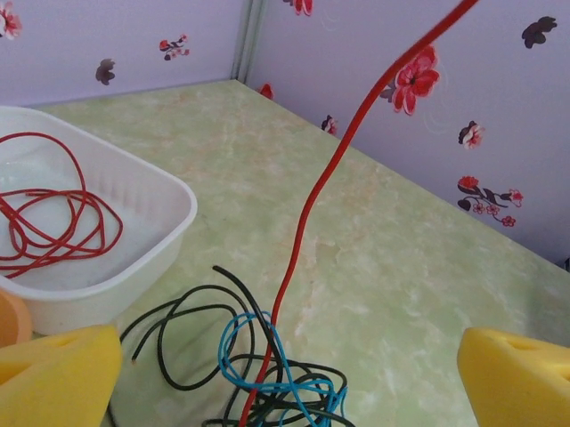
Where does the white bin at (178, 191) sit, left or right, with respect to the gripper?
Easy: left.
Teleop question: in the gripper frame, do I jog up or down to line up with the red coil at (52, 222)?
Go down.
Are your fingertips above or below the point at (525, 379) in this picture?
In the picture, the fingertips are above the point at (525, 379).
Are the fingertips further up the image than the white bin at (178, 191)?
No.
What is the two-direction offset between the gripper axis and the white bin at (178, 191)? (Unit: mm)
Shift 105 millimeters left and 69 millimeters down.
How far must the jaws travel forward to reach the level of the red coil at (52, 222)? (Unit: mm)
About 207 millimeters, forward only.
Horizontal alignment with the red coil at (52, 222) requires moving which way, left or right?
From what I can see, left.
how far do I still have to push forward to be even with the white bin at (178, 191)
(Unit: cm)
22.3 centimeters more.
